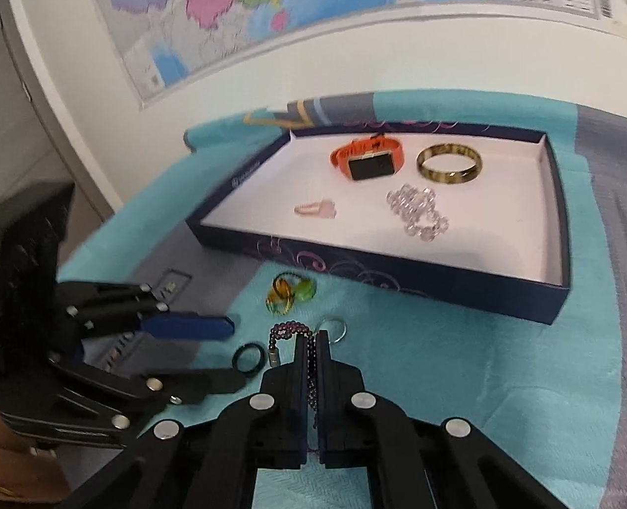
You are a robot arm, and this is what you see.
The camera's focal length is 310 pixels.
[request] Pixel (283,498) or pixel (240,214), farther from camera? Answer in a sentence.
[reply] Between pixel (240,214) and pixel (283,498), the one that lies farther from the camera is pixel (240,214).
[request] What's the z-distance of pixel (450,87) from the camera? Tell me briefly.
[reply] The photo places pixel (450,87) at a depth of 11.7 inches.
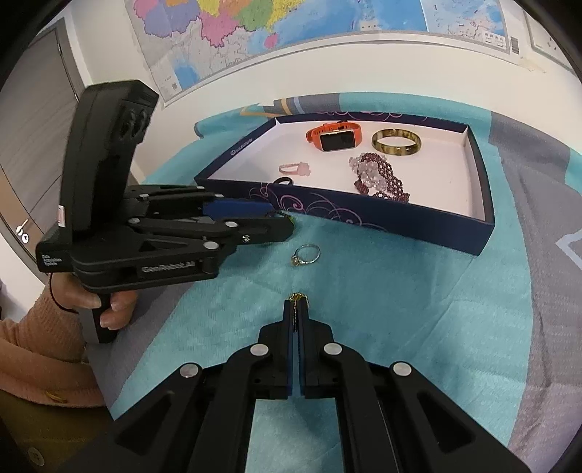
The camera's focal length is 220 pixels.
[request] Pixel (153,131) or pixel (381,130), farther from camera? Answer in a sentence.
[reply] Between pixel (381,130) and pixel (153,131), the one that lies farther from the camera is pixel (153,131).
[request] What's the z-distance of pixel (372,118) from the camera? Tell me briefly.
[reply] The photo places pixel (372,118) at a depth of 9.8 inches.
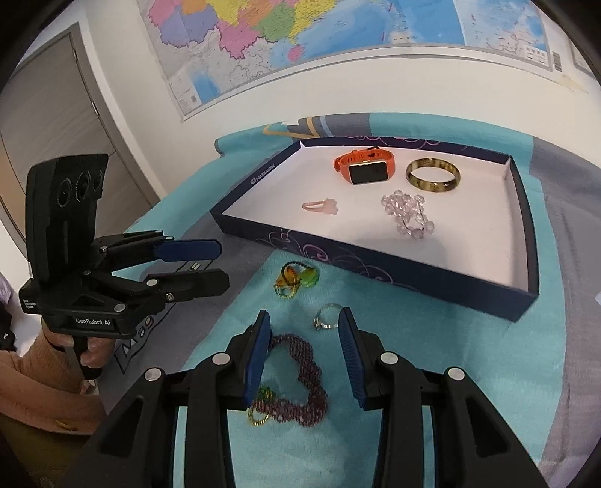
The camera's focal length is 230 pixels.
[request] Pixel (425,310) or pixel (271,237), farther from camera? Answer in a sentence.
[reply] Between pixel (271,237) and pixel (425,310), the one that lies farther from the camera is pixel (271,237).
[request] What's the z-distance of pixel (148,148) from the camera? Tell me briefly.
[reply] The photo places pixel (148,148) at a depth of 36.5 inches.
